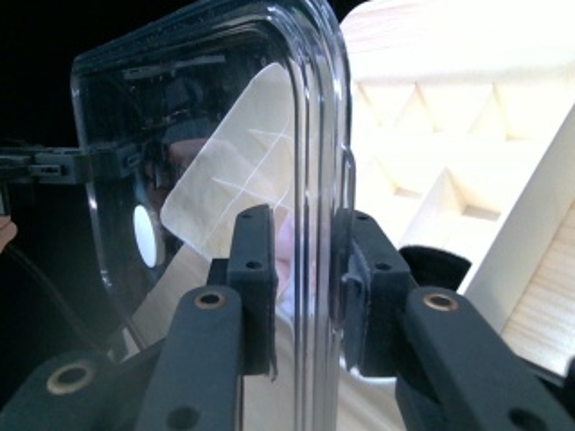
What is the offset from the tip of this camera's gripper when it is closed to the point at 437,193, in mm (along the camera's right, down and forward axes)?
(88, -20, 130)

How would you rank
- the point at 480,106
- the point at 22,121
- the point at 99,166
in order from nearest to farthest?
the point at 480,106 < the point at 99,166 < the point at 22,121

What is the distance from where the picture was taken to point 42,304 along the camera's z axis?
1.107m

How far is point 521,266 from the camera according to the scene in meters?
0.207

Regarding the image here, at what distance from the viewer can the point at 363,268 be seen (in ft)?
0.264

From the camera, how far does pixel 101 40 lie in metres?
1.017

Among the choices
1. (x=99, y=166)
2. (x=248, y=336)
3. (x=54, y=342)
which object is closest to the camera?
(x=248, y=336)

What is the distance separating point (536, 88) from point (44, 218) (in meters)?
1.171

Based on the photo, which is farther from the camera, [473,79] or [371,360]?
[473,79]

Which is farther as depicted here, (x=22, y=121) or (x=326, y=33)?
(x=22, y=121)

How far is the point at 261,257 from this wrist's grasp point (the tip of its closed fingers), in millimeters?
31

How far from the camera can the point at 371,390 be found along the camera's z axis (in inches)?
9.57

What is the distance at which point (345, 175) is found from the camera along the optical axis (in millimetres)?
85

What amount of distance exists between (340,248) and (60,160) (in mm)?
284

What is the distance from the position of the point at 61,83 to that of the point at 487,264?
1.114 metres

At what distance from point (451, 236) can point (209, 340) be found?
0.776ft

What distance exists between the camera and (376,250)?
8.4cm

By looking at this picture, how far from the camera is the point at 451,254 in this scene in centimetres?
19.4

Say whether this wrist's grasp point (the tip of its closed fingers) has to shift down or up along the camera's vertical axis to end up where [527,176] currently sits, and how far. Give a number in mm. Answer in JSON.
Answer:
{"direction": "up", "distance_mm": 23}

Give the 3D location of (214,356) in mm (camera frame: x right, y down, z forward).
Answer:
(-11, 21, 57)

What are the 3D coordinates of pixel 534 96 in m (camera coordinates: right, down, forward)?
(0.146, -0.071, 0.237)

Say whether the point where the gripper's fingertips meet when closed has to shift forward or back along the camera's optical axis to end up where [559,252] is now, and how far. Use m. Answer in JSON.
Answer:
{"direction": "forward", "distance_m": 0.111}

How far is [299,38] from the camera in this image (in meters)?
0.084

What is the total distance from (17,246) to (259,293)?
1.210 m

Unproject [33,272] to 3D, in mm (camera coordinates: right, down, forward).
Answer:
(-727, 162, 1071)
